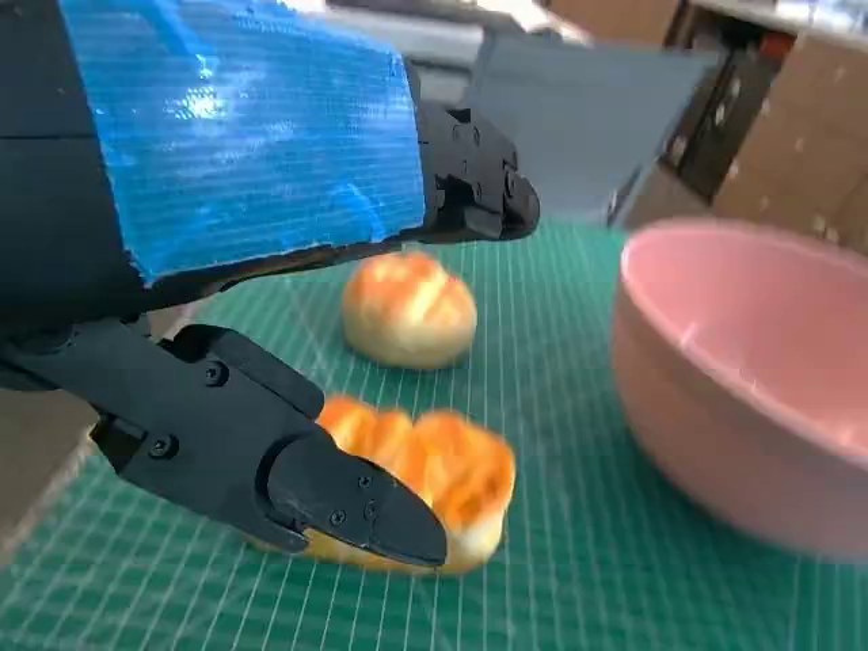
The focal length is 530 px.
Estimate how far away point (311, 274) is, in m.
0.35
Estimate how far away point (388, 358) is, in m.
0.29
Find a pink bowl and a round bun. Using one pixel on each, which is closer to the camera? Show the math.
Pink bowl: at (745, 366), depth ≈ 33.6 cm
Round bun: at (408, 312), depth ≈ 28.2 cm
Comparison: 28.2 < 33.6
Answer: round bun
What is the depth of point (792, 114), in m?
2.16
